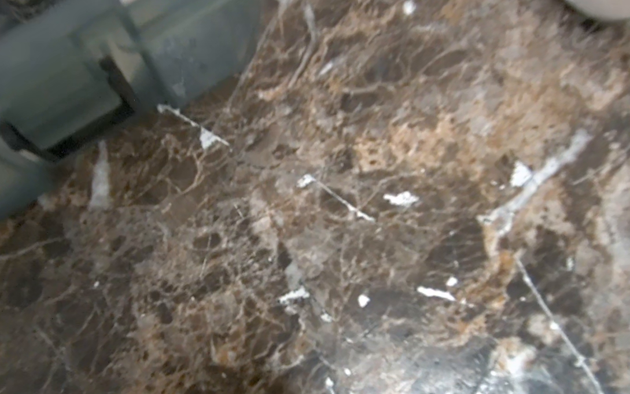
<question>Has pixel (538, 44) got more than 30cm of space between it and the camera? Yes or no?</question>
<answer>No</answer>
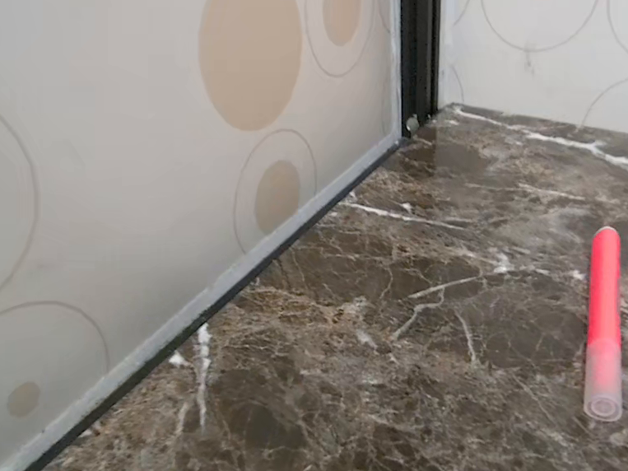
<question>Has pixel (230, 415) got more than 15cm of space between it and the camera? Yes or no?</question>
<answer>Yes</answer>
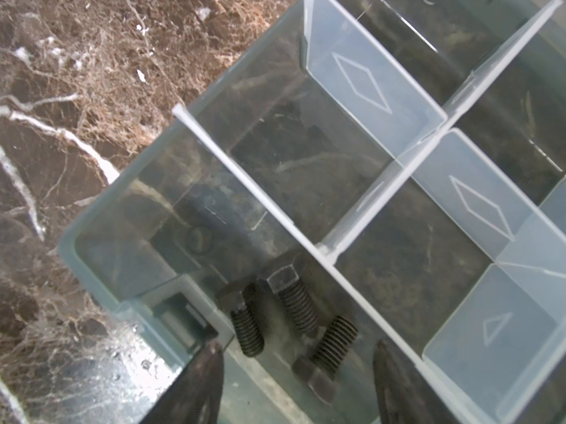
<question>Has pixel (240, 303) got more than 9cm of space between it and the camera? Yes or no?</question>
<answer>Yes</answer>
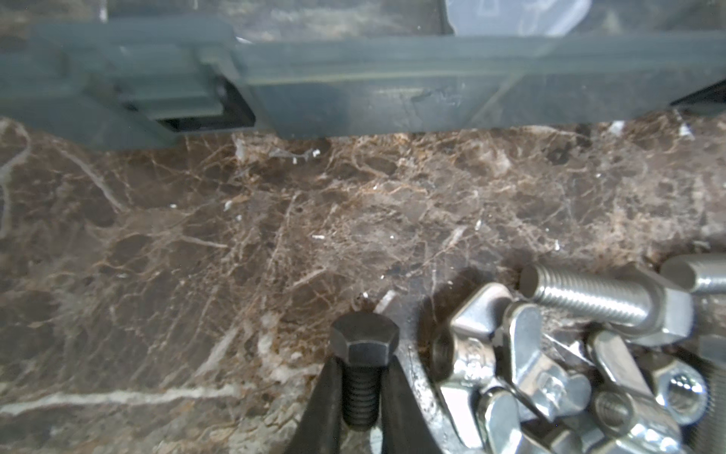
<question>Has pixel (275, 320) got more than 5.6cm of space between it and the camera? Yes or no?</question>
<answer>Yes</answer>
